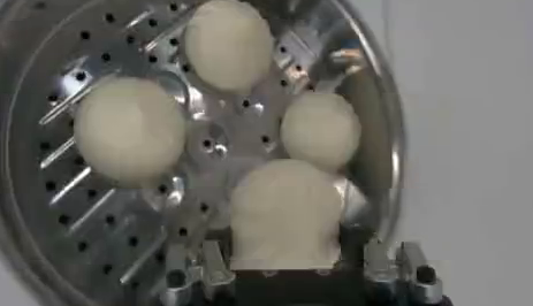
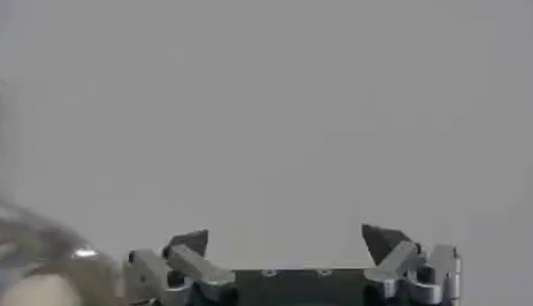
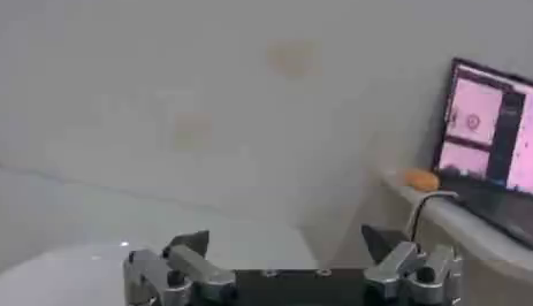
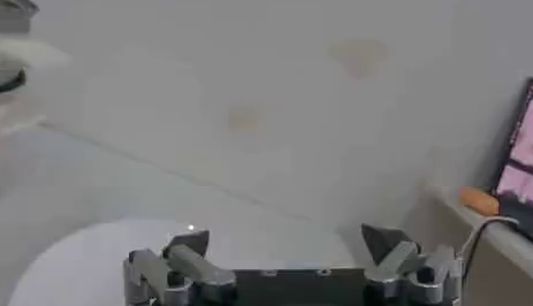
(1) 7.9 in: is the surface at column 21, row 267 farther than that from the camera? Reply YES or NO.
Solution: YES
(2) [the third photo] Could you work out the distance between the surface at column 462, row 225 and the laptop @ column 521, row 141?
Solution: A straight line from the surface at column 462, row 225 to the laptop @ column 521, row 141 would be 15 in long.
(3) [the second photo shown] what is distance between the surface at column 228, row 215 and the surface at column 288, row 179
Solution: The surface at column 228, row 215 and the surface at column 288, row 179 sit about 4 in from each other.
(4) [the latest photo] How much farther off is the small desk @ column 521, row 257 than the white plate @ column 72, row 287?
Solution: The depth offset of the small desk @ column 521, row 257 relative to the white plate @ column 72, row 287 is 6 in.
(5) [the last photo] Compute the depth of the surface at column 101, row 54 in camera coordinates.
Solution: The distance from the camera to the surface at column 101, row 54 is 25 in.
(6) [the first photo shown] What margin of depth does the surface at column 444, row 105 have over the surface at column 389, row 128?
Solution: With the surface at column 389, row 128 set to zero depth, the surface at column 444, row 105 sits at 8 in.
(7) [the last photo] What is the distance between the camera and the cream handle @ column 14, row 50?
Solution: The cream handle @ column 14, row 50 appears at a camera distance of 11 in.
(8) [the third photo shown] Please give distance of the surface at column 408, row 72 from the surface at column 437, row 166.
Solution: The real-world distance between the surface at column 408, row 72 and the surface at column 437, row 166 is approximately 8 in.
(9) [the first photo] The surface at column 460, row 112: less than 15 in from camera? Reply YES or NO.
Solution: NO
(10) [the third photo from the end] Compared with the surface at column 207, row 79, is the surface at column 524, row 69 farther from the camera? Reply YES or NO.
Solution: NO
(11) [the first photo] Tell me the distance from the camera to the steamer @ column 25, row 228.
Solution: The steamer @ column 25, row 228 sits 10 in from the camera.
